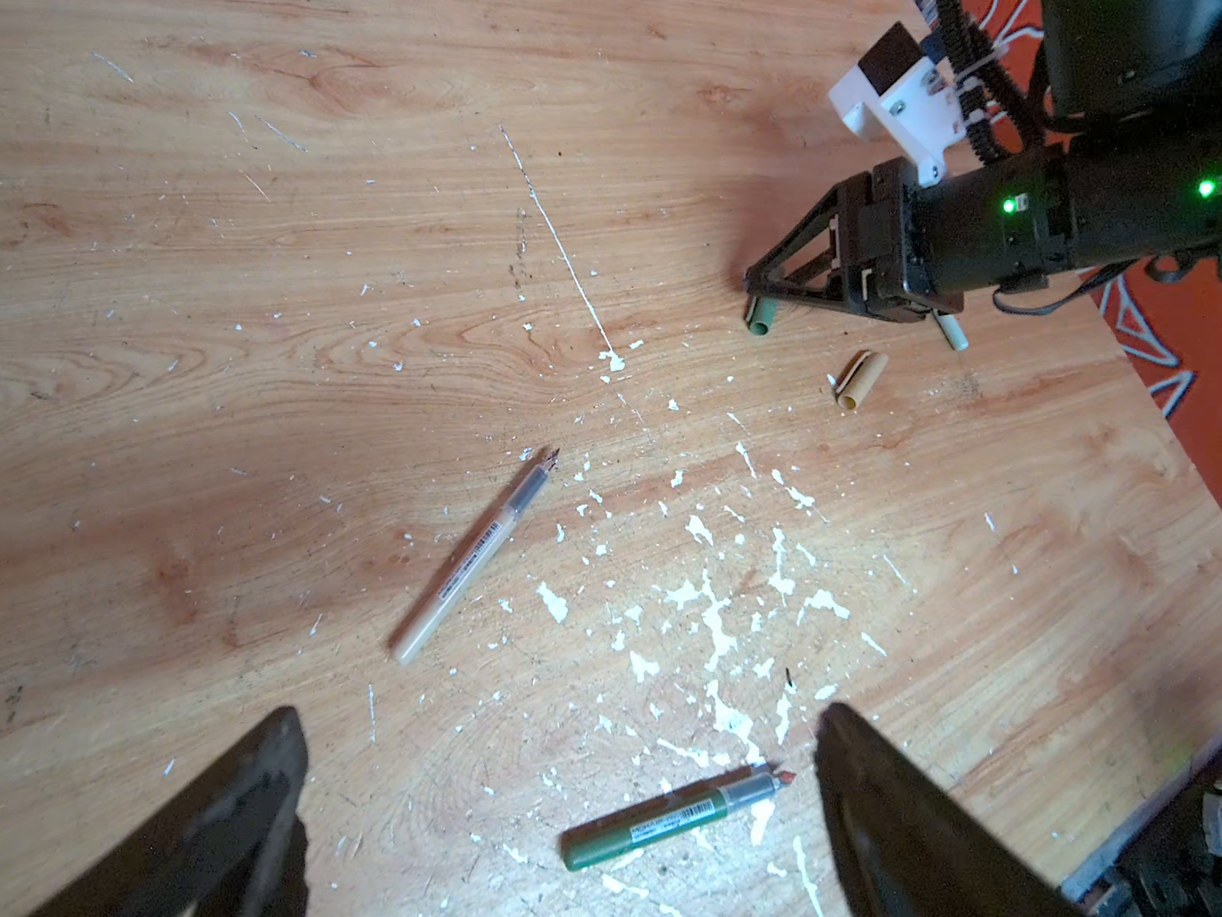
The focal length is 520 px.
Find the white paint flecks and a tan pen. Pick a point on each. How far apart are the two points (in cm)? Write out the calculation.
White paint flecks: at (711, 615), depth ≈ 29.1 cm
Tan pen: at (475, 558), depth ≈ 25.3 cm
Difference across the image ≈ 13.1 cm
Depth difference = 29.1 - 25.3 = 3.8 cm
Total distance = √(difference across the image² + depth difference²) = √(13.1² + 3.8²) = 13.6 cm
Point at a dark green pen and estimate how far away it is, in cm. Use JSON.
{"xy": [677, 817], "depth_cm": 24.2}
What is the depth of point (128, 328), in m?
0.249
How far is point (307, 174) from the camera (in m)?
0.304
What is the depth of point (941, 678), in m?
0.323
